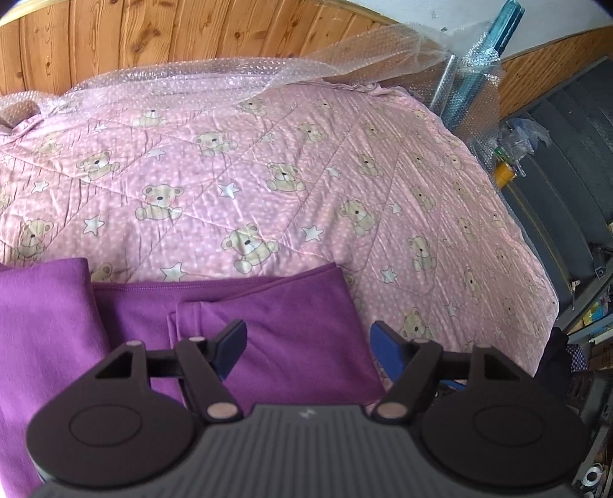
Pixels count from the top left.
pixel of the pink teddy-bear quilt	(267,161)
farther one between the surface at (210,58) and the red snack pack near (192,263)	Not in frame
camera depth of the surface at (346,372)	10.7 in
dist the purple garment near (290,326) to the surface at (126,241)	7.9 in
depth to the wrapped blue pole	25.7 in
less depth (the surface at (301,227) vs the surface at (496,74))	The surface at (301,227)
